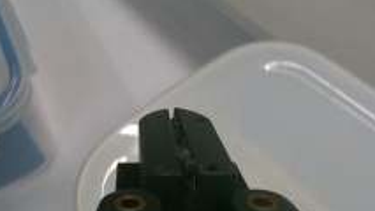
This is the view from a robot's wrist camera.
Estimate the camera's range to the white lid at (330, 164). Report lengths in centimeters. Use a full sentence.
The white lid at (330, 164) has a depth from the camera of 20 cm.
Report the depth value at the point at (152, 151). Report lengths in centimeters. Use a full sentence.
Looking through the camera, the point at (152, 151) is about 9 cm away.
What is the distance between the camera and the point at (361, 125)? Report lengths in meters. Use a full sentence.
The point at (361, 125) sits 0.21 m from the camera.
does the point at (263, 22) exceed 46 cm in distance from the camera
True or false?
False
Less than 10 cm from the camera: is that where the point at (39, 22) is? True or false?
False
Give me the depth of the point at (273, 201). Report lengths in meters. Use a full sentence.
Measured from the camera, the point at (273, 201) is 0.07 m away.
